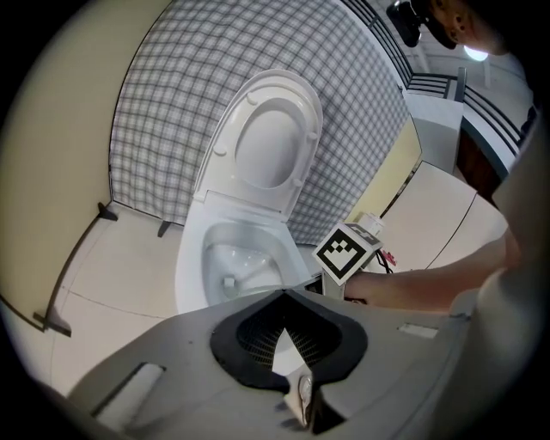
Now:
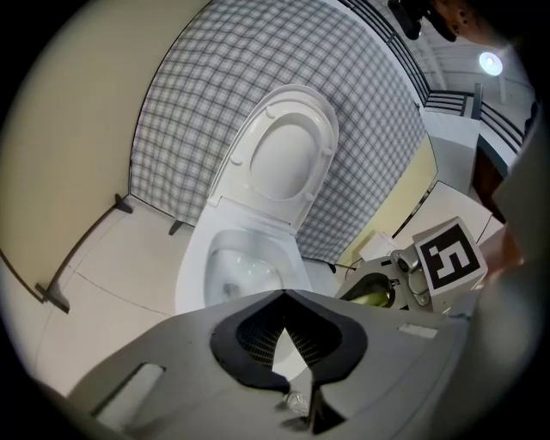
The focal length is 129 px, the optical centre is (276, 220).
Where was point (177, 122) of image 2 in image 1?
[154, 118]
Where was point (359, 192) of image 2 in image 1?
[345, 175]
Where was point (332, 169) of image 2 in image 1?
[317, 154]
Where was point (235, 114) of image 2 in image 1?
[214, 104]
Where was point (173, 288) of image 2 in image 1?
[170, 291]
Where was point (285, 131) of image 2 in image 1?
[268, 118]
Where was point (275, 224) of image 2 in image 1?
[266, 213]
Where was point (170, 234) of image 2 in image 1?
[159, 236]
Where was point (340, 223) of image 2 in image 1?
[329, 207]
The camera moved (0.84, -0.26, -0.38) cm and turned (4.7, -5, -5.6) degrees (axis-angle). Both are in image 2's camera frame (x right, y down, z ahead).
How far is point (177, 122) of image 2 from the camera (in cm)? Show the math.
Match in image 1: (154, 118)
Lens distortion: too large to triangulate
Estimated depth ≈ 49.1 cm
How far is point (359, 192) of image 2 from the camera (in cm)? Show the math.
Match in image 1: (345, 175)
Lens distortion: too large to triangulate
Estimated depth ≈ 89.3 cm
